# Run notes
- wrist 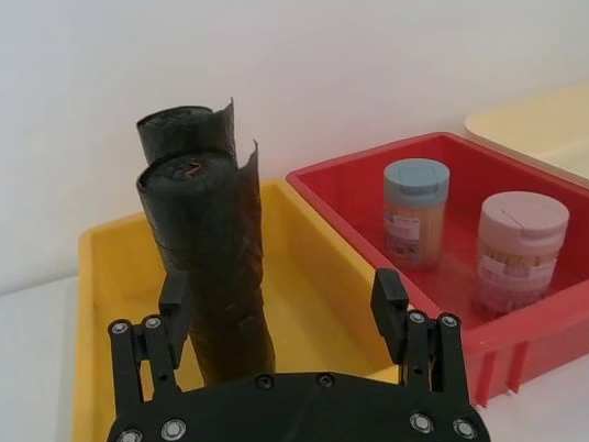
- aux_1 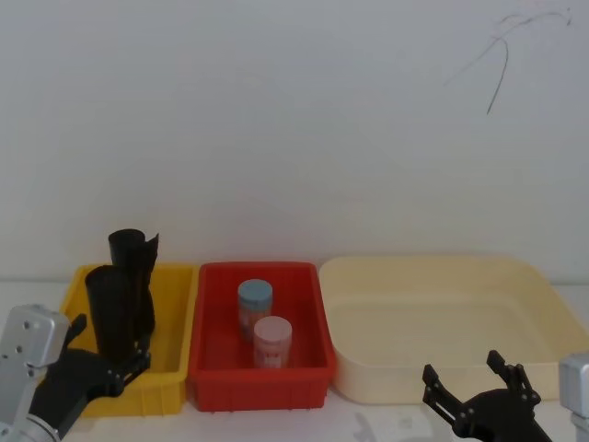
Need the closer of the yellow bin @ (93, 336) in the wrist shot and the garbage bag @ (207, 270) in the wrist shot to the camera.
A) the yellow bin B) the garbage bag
B
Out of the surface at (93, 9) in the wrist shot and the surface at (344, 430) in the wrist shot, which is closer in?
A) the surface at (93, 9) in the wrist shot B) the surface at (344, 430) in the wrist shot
B
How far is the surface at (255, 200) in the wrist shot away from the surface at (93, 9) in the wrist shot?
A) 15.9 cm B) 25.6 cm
B
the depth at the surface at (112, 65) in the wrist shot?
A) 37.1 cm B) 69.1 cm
A
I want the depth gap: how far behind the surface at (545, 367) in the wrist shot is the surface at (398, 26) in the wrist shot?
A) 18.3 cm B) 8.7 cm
A
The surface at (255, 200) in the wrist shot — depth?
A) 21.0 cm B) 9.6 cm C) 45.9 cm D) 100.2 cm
A
